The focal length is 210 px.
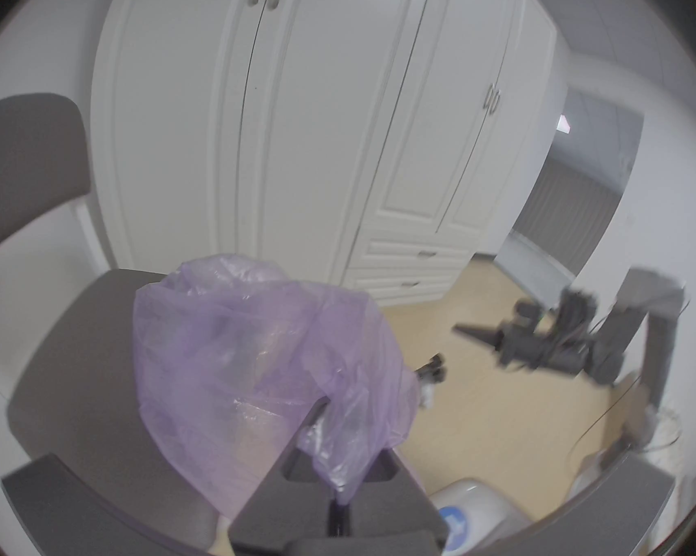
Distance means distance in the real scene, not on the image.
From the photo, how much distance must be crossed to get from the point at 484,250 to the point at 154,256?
2.85m

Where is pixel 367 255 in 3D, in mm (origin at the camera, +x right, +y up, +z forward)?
(79, 90, 834)

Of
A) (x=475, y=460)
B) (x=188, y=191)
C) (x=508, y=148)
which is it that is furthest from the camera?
(x=508, y=148)

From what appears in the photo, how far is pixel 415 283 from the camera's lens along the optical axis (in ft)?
3.58

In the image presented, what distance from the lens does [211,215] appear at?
0.51 m

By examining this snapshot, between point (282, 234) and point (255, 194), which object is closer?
point (255, 194)

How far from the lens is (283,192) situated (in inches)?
22.05

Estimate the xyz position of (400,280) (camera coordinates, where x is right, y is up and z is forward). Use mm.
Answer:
(255, -8, 1018)

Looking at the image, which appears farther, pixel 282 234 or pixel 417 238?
pixel 417 238

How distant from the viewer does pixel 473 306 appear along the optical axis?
140.9cm

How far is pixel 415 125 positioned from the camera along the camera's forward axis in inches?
22.47

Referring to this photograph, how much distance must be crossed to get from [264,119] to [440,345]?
1.14 metres

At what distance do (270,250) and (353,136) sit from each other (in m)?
0.42

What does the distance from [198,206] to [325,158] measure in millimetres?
369

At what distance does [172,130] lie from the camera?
33.6cm

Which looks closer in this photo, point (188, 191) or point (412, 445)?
point (188, 191)

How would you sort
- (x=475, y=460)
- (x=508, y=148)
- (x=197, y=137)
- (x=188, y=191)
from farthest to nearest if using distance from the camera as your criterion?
(x=508, y=148)
(x=475, y=460)
(x=188, y=191)
(x=197, y=137)

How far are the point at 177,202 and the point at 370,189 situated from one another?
566 millimetres

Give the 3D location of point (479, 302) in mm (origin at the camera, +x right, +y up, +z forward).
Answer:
(1029, -177, 1491)

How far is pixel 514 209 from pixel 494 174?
1722 mm

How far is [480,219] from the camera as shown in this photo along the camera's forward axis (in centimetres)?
98.6

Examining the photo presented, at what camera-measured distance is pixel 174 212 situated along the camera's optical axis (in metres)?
0.45

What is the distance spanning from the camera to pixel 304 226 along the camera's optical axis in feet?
2.14
